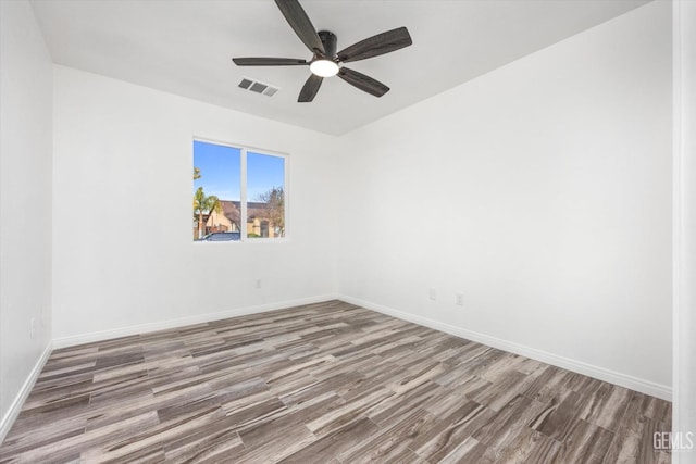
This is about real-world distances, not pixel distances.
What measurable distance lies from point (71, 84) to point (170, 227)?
163cm

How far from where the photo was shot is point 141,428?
5.82 feet

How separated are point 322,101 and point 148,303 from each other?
3065 mm

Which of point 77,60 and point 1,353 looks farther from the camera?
point 77,60

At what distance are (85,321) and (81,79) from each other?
2.40 meters

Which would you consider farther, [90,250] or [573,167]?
[90,250]

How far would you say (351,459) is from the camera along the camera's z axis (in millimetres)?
1544

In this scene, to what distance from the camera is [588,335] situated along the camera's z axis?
240 centimetres

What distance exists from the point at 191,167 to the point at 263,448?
10.3 feet

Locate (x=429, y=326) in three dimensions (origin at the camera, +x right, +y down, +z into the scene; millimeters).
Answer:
(949, 1109, 3562)

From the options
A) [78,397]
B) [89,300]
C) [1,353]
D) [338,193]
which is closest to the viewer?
[1,353]

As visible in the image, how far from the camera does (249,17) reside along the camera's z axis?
2285 mm

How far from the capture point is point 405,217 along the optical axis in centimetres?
393

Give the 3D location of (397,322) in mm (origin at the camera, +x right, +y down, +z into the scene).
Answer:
(615, 1122, 3779)

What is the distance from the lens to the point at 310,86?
2686 millimetres

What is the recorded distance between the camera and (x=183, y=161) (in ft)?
11.8

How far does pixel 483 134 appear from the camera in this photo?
121 inches

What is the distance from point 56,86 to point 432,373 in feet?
14.2

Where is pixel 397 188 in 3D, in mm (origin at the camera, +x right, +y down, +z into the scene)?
(657, -577, 4035)

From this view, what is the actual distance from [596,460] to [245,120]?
179 inches

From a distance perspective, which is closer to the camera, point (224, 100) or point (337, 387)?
point (337, 387)

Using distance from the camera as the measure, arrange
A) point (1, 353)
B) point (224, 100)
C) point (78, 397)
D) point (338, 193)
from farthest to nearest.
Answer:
point (338, 193)
point (224, 100)
point (78, 397)
point (1, 353)

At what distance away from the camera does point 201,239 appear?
3834mm
